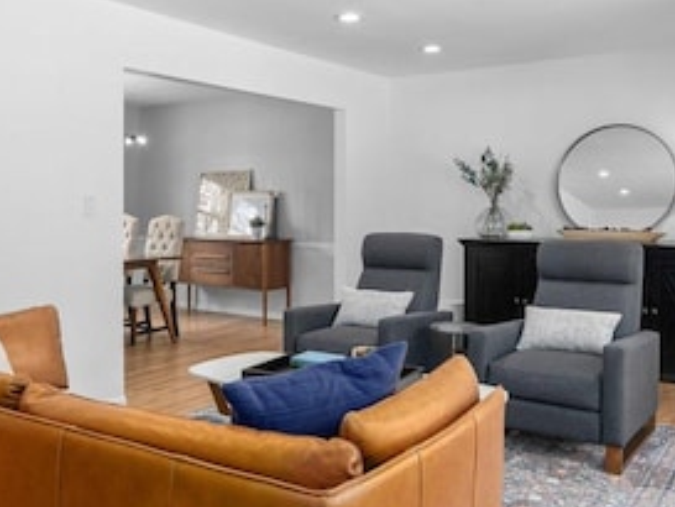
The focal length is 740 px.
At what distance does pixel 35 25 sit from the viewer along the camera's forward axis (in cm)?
376

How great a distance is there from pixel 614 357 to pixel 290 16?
8.84 ft

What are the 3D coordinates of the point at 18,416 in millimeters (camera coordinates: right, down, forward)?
(-754, 380, 1764)

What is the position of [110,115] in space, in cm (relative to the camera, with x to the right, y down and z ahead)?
(-129, -79, 413)

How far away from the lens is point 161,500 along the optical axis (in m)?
1.49

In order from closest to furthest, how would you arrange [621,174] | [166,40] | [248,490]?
[248,490]
[166,40]
[621,174]

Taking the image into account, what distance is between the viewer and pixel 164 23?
176 inches

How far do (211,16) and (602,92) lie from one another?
3.10m

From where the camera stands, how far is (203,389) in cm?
486

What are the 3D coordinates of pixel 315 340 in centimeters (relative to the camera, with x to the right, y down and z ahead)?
(-13, 49, 431)

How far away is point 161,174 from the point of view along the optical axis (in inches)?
351

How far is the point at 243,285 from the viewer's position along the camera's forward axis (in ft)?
25.4

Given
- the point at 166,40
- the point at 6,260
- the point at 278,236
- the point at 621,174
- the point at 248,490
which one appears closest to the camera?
the point at 248,490

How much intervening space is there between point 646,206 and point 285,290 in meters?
3.80

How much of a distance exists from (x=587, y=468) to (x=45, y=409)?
2551 millimetres

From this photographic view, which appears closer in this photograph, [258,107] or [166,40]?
[166,40]

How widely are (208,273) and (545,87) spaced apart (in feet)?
13.2

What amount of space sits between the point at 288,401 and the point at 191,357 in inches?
172

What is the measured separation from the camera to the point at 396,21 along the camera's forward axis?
4610 millimetres

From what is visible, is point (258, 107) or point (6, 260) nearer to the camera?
point (6, 260)

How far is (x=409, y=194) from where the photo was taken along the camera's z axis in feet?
22.1

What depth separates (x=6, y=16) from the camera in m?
3.62
